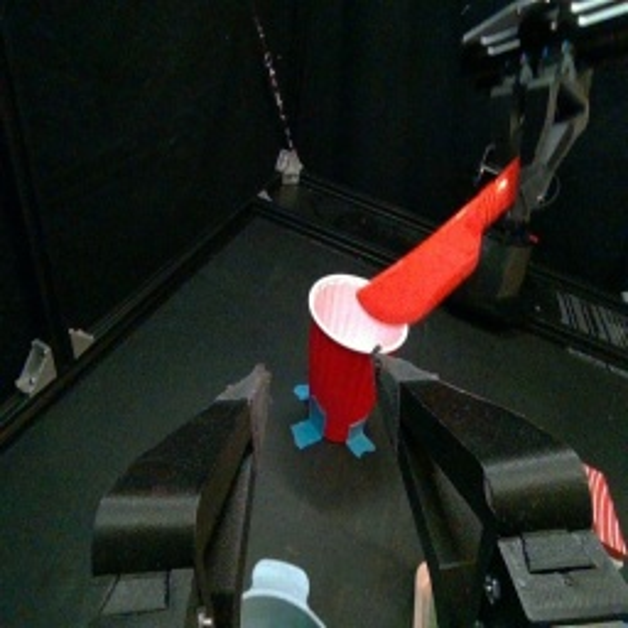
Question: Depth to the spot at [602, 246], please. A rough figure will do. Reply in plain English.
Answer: The z-distance from the camera to the spot at [602, 246] is 81 cm.

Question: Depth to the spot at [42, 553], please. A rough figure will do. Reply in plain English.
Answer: The z-distance from the camera to the spot at [42, 553] is 33 cm.

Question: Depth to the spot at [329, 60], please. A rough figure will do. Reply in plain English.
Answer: The z-distance from the camera to the spot at [329, 60] is 86 cm.

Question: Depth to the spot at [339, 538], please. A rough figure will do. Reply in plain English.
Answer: The z-distance from the camera to the spot at [339, 538] is 38 cm.

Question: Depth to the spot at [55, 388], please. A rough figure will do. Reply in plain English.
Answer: The z-distance from the camera to the spot at [55, 388] is 42 cm.

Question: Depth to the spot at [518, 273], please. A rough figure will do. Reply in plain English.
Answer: The z-distance from the camera to the spot at [518, 273] is 68 cm.

